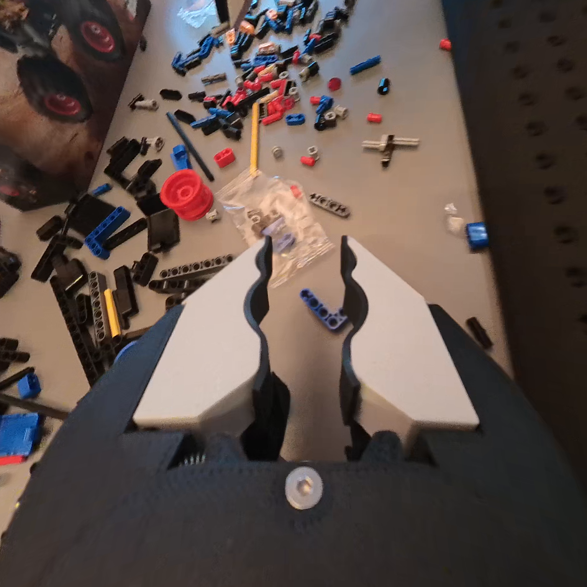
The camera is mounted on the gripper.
Operator: I'd like to know which is nearer the camera: the spot at pixel (495, 122) or the spot at pixel (209, 202).
Robot: The spot at pixel (495, 122)
Operator: What depth would a depth sensor at the camera report for the spot at pixel (401, 442)? Give it in millimetres.
Robot: About 66 mm
Operator: Of the spot at pixel (552, 459) and the spot at pixel (373, 342), which has the smaller depth?
Robot: The spot at pixel (552, 459)
